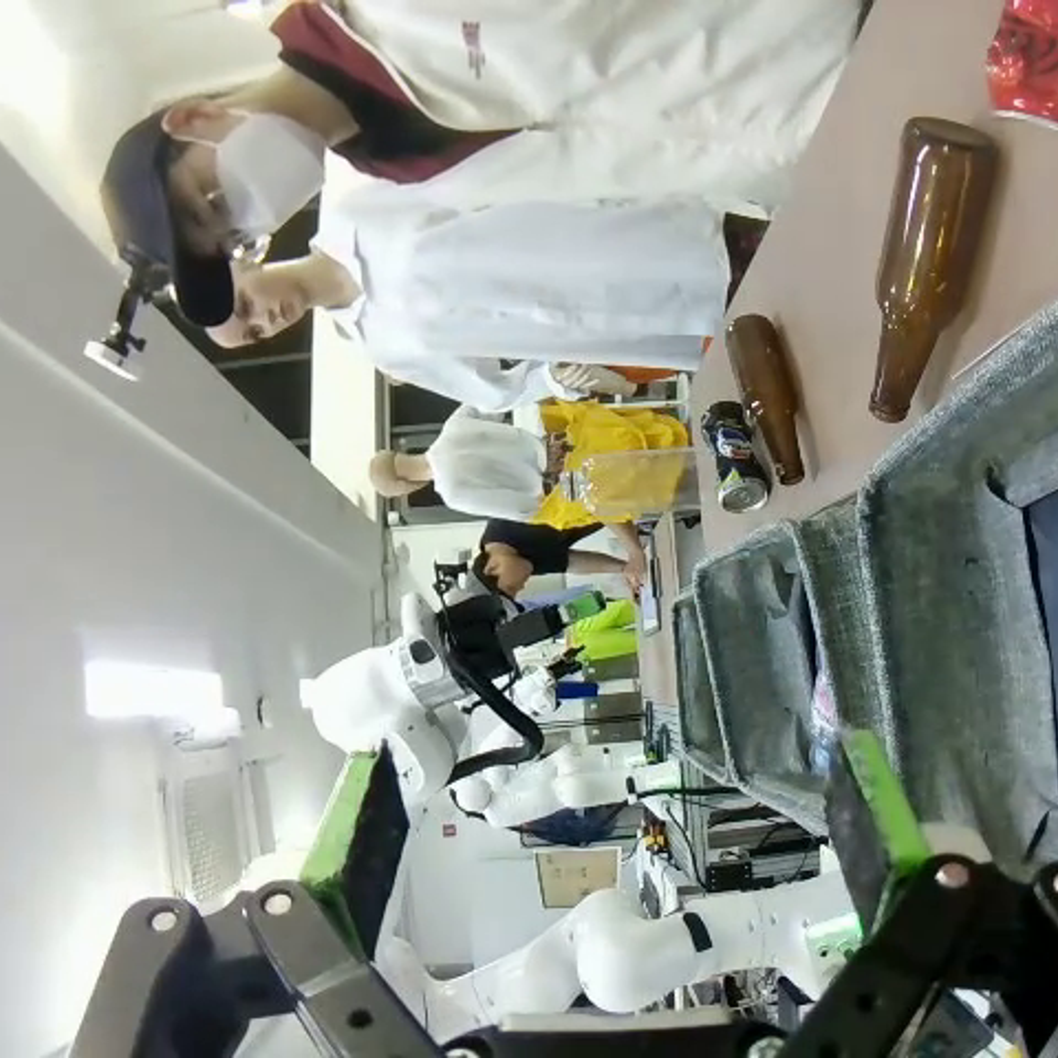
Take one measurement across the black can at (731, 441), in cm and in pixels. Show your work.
True size: about 13.3 cm
Endpoints: (722, 401), (748, 511)
Size in pixels = sqrt((748 - 722)^2 + (511 - 401)^2) = 113 px
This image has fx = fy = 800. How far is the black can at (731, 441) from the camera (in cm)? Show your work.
Distance from the camera = focal length * true size / size in pixels = 800 * 13.3 / 113 = 94.2 cm
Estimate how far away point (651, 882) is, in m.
2.511
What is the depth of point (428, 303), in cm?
125.1
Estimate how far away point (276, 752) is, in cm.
350.5
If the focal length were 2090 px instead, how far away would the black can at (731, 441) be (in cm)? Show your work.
Distance from the camera = focal length * true size / size in pixels = 2090 * 13.3 / 113 = 246.0 cm
